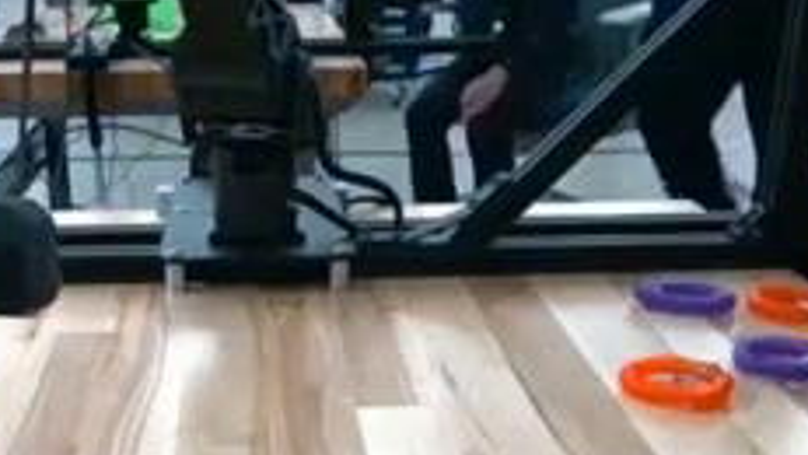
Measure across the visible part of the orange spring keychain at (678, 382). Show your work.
Real size ≈ 5.5 cm
Edge pixels: (620, 375), (731, 389)
Size in the image = √((731 − 620)² + (389 − 375)²) = 112 px
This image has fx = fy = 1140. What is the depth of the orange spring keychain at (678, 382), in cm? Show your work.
Distance from the camera = focal length × real size / size in the image = 1140 × 5.5 / 112 = 56.0 cm
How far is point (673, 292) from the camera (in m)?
0.712
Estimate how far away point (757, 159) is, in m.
0.815
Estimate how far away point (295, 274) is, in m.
0.743
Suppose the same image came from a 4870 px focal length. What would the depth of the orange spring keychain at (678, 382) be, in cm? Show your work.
Distance from the camera = focal length × real size / size in the image = 4870 × 5.5 / 112 = 239.2 cm
